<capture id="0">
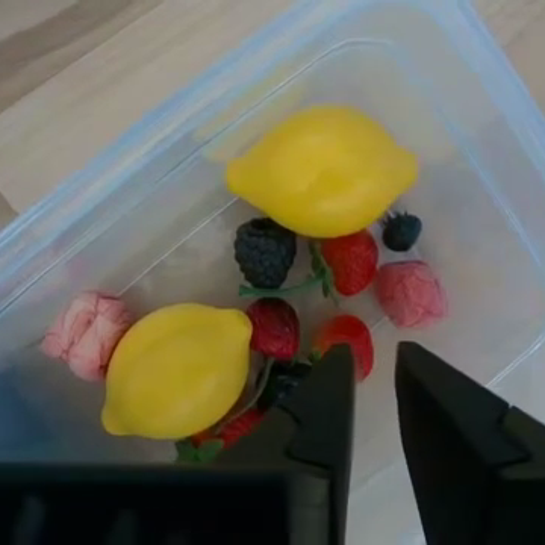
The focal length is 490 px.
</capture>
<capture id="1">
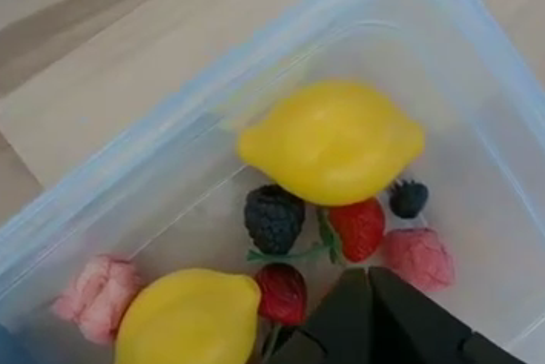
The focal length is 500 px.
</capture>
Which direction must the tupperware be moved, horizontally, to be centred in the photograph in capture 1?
left
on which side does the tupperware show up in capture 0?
right
